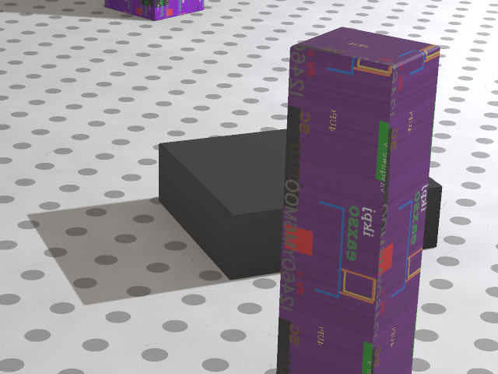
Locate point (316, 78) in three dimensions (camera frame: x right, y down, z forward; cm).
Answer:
(2.4, -3.8, 43.7)

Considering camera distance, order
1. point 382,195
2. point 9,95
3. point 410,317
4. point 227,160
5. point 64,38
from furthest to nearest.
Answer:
point 64,38, point 9,95, point 227,160, point 410,317, point 382,195

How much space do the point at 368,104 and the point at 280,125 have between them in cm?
52.2

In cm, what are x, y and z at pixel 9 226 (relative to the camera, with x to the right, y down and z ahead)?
(-14.6, 2.4, 76.0)

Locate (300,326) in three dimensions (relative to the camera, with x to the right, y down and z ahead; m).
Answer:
(0.020, 0.053, 0.475)

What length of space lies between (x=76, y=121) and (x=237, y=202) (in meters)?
0.279

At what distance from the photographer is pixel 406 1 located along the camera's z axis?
4.393 feet

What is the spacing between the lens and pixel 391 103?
0.424 metres

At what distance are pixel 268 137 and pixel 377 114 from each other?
37.6 centimetres

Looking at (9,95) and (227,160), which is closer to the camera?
(227,160)

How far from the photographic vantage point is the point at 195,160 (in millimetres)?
760

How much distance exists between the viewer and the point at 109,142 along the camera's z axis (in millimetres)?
902

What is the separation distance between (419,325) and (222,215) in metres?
0.125

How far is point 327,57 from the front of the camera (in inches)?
17.01

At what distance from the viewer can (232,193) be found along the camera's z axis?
28.04 inches

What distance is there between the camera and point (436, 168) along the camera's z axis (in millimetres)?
873

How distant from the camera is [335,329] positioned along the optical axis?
1.527ft

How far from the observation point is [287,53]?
1.136m

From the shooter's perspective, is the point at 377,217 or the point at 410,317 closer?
the point at 377,217

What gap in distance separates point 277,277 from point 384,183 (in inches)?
10.94

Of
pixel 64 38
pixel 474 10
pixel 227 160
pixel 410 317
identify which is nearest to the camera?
pixel 410 317

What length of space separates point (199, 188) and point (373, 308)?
0.287 metres

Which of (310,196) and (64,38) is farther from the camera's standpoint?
(64,38)
